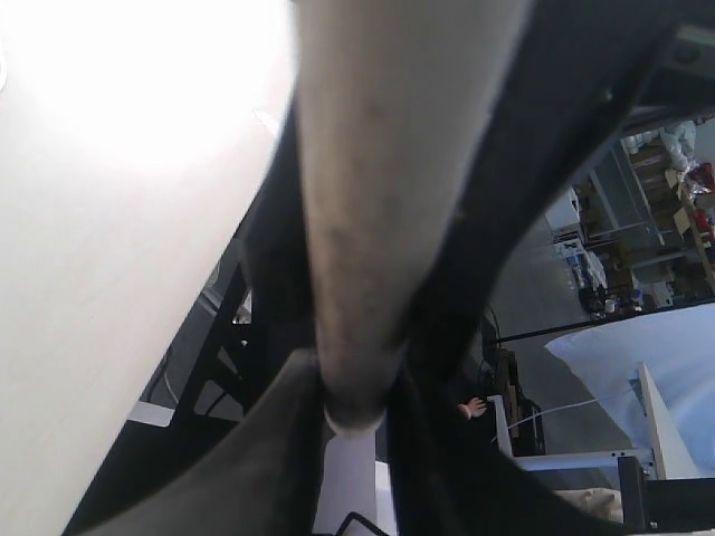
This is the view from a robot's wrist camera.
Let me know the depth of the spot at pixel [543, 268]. approximately 4.095 m
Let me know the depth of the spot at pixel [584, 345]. approximately 2.504 m
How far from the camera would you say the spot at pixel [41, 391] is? approximately 0.290 m
